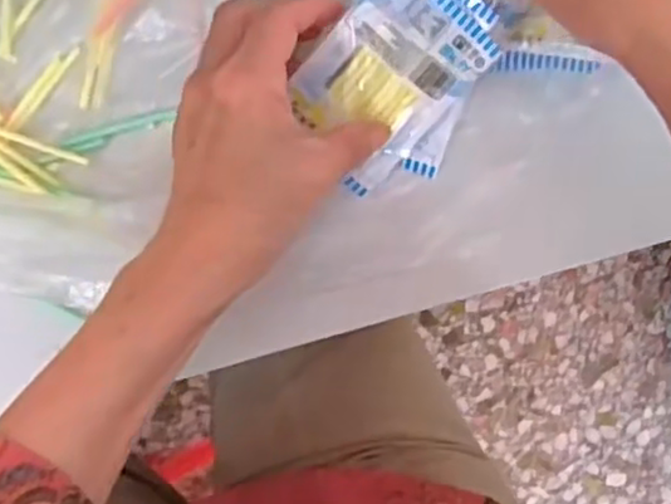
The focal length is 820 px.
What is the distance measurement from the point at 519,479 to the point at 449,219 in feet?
2.63

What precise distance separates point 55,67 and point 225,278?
0.536ft

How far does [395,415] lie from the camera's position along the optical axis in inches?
20.47

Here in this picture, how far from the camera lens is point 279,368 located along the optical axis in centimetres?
55.1

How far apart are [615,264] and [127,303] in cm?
89.9

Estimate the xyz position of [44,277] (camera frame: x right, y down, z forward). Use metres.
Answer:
(-0.123, 0.012, 0.388)

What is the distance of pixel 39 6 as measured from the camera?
1.425ft

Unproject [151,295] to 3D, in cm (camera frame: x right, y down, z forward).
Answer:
(-6.9, 1.8, 33.5)

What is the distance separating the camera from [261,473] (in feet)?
1.75

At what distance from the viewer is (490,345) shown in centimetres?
109.5

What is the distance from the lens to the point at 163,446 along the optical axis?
108.6 centimetres

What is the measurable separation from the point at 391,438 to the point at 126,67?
0.864ft

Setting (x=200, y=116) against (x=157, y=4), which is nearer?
(x=200, y=116)

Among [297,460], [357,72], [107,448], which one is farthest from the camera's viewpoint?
[297,460]

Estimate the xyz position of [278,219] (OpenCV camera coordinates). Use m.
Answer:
(-0.022, -0.013, 0.356)

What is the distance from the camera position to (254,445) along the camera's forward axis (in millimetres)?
543

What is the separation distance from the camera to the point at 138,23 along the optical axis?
419 mm

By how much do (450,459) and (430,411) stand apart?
0.03 meters

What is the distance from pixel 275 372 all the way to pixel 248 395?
0.03 m

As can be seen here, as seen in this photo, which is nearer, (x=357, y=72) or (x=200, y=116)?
(x=200, y=116)

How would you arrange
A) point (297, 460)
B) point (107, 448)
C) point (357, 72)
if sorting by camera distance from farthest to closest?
point (297, 460) → point (357, 72) → point (107, 448)

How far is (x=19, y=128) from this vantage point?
43.6 cm
